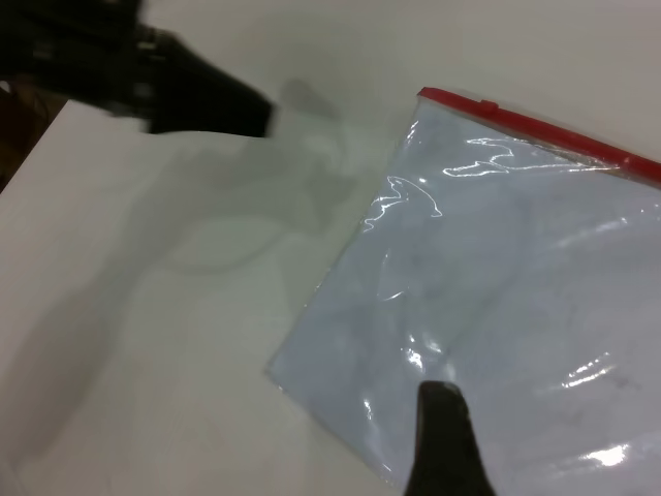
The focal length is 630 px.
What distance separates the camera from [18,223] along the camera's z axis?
71.4cm

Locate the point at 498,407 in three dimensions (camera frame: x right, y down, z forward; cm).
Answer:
(9.5, 8.5, 34.6)

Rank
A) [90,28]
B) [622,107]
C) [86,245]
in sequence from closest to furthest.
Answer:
[90,28]
[622,107]
[86,245]

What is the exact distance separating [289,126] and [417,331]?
0.236 meters

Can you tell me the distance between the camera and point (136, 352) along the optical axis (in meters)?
0.522

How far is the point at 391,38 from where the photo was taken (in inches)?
20.58

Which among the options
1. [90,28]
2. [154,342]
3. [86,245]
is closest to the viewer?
[90,28]

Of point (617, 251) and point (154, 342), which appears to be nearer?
point (617, 251)

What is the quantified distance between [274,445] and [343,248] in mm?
144

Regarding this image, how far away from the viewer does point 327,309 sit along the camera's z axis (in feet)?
1.435

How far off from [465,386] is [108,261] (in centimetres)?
37.4

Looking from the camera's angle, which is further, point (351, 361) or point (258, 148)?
point (258, 148)

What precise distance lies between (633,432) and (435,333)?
0.390 feet

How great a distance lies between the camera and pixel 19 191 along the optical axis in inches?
29.32

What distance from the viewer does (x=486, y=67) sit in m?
0.456

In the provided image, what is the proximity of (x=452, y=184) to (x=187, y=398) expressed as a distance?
24.9 cm

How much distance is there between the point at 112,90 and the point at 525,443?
0.912 feet

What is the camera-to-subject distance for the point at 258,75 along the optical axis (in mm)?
597

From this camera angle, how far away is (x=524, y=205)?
39.0 cm

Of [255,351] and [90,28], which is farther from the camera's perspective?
[255,351]

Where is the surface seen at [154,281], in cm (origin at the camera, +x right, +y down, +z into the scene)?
(-14.9, 2.5, 54.9)

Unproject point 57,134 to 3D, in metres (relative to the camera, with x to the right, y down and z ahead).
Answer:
(-0.319, -0.142, 0.756)

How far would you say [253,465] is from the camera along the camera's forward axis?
415 millimetres
